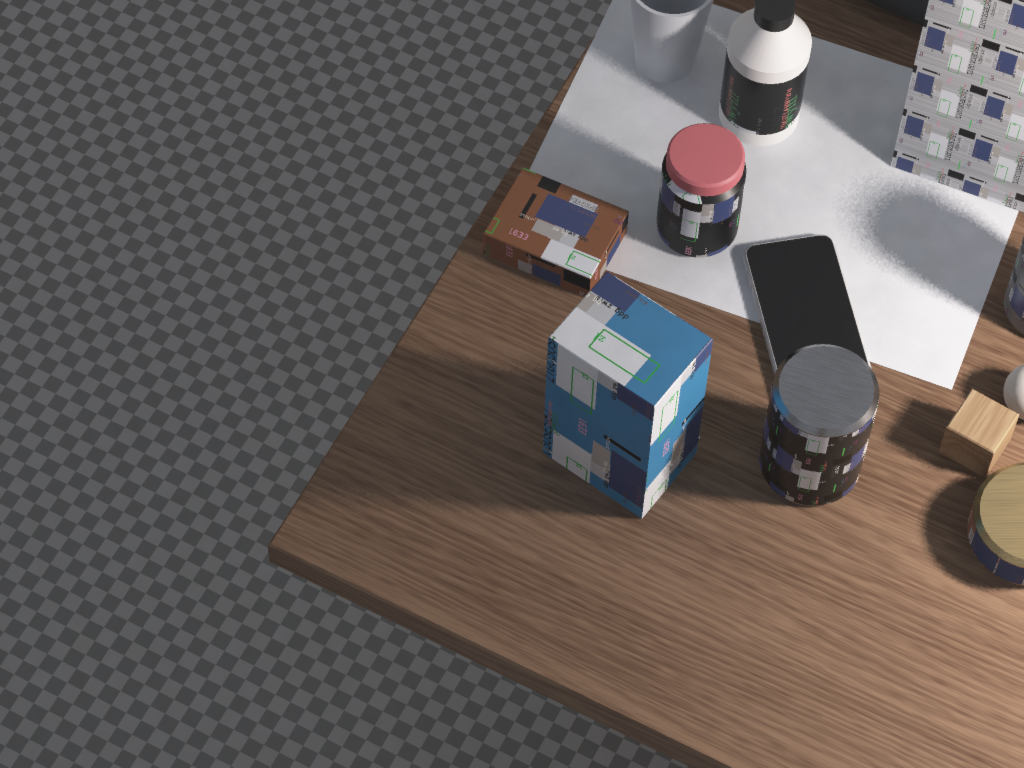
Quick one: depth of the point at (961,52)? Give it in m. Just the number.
1.95
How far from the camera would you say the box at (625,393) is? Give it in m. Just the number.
1.81
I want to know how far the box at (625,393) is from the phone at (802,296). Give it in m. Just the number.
0.27
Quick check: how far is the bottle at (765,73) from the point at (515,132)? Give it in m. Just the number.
0.93
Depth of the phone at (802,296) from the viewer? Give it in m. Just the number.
2.03
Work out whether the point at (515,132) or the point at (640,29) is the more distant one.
point at (515,132)
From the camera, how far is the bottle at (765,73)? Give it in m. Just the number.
2.02
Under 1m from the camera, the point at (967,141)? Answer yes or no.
No
